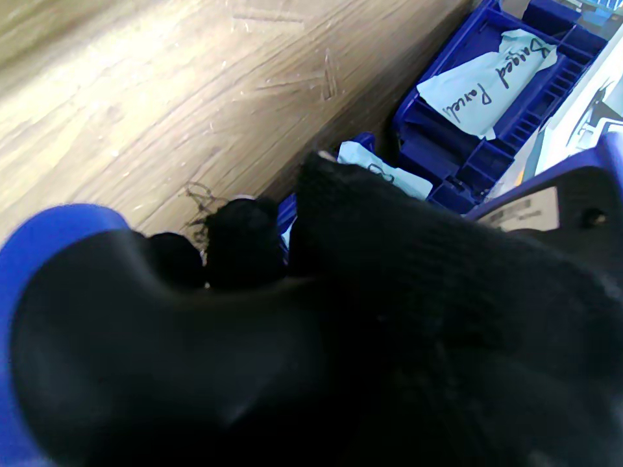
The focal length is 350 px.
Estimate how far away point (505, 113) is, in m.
0.370
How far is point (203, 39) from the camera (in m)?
0.174
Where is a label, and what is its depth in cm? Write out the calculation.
Position in the image: (486, 80)
Edge pixels: (449, 120), (522, 29)
Apparent size = √((522 − 449)² + (120 − 29)²) = 117 px
Actual size ≈ 13.0 cm
Depth = focal length × actual size ÷ apparent size = 350 × 13.0 ÷ 117 = 38.9 cm
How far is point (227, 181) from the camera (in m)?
0.261
